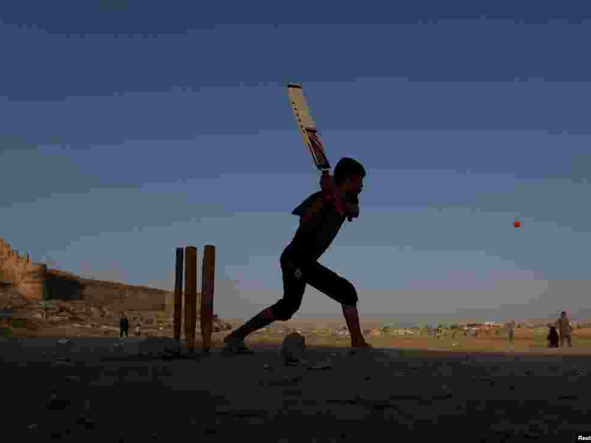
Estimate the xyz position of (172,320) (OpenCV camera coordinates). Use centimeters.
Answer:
(-576, 462, 3083)

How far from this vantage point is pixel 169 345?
713 centimetres

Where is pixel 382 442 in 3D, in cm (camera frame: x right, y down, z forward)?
(40, 103, 307)

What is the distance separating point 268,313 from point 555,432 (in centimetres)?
400

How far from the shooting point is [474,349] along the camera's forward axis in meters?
15.0

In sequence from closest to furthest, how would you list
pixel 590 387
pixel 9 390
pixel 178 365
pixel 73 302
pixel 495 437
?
pixel 495 437, pixel 9 390, pixel 590 387, pixel 178 365, pixel 73 302

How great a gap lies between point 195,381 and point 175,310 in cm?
359

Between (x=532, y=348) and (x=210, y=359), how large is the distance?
47.9 ft

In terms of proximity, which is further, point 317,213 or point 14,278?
point 14,278

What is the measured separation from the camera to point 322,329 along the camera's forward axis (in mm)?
52510

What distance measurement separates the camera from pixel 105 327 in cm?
2547

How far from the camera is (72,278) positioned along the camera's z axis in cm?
3551

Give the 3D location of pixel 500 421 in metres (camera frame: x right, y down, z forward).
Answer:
(1.10, 1.07, 3.55)

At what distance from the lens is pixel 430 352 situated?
33.4 ft

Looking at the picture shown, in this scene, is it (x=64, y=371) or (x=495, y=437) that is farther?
(x=64, y=371)

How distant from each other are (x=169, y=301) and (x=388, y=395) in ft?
112

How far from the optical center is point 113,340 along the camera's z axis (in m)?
12.7

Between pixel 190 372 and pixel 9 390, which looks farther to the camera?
pixel 190 372

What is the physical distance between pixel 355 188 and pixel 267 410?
11.3ft

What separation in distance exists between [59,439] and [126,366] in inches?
106

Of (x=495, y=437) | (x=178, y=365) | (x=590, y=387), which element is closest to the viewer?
(x=495, y=437)

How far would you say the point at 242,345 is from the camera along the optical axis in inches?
293

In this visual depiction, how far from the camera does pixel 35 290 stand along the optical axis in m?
32.1
